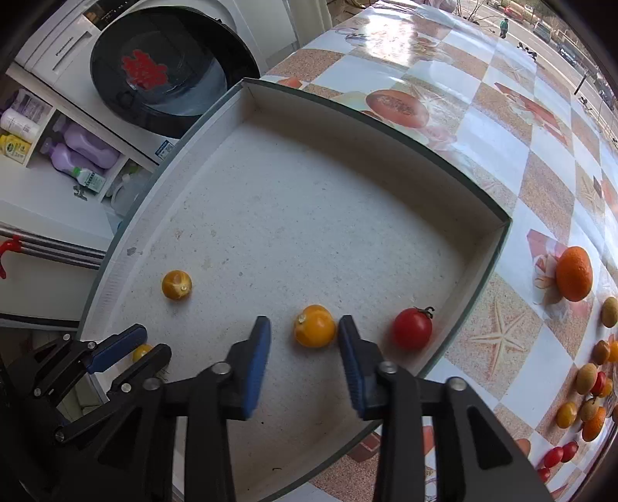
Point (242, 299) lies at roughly 144mm from the camera.
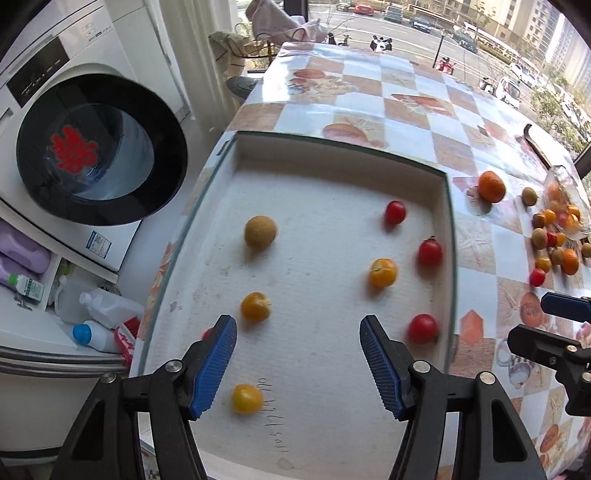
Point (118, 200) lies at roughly 542mm from the camera.
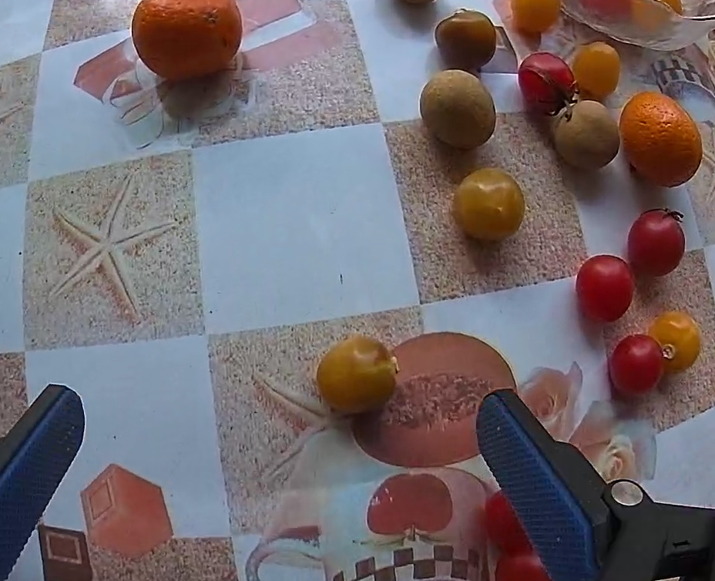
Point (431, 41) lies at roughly 168mm from the camera.
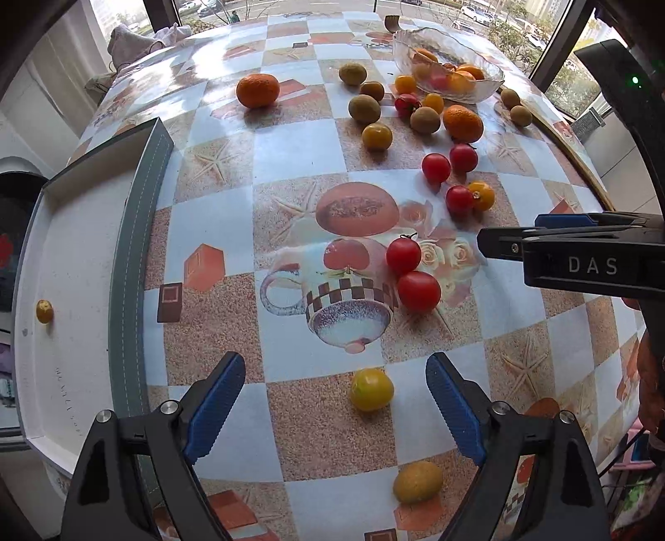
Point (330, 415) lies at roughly 127mm from the camera.
